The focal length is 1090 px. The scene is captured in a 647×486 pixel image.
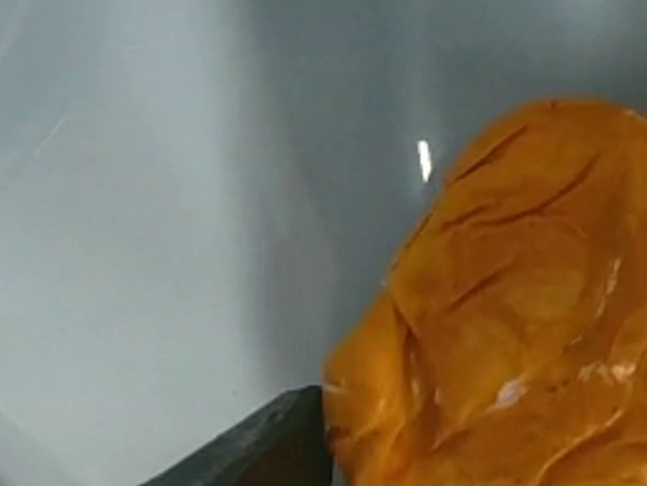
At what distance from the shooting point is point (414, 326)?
4.98 inches

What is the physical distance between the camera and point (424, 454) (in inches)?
5.06

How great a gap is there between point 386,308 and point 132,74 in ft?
0.155

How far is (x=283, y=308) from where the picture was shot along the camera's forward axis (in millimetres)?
158

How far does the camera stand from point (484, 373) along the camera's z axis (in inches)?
4.81

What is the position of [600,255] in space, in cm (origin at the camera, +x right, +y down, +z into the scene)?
(3.0, 0.1, 11.6)

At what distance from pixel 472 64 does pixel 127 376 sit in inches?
2.70

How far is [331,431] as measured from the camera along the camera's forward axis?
0.451 feet

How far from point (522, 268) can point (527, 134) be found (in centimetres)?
1.5

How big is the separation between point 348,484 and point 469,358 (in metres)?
0.026

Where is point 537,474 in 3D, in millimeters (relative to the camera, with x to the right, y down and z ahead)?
(25, 27, 123)

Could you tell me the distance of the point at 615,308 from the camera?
0.381ft

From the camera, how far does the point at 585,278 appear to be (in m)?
0.117

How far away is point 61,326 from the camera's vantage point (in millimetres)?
167

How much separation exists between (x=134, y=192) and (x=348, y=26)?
3.8cm

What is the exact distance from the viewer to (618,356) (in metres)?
0.117

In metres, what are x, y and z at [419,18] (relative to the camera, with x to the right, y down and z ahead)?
(0.012, -0.028, 0.139)
